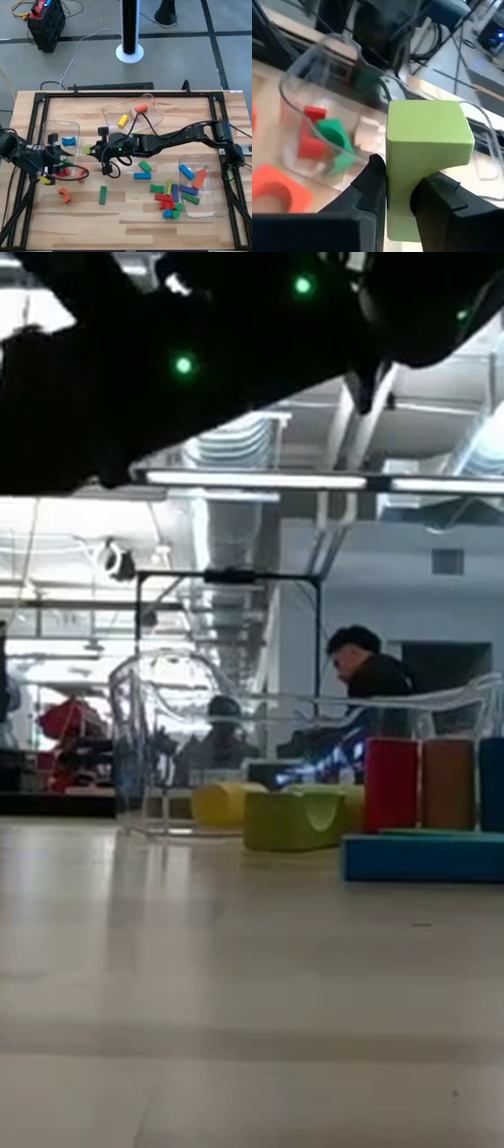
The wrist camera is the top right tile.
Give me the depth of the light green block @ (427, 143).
0.076 m or so.
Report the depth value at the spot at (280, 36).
0.341 m from the camera.
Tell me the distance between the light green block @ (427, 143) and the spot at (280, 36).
roughly 0.344 m
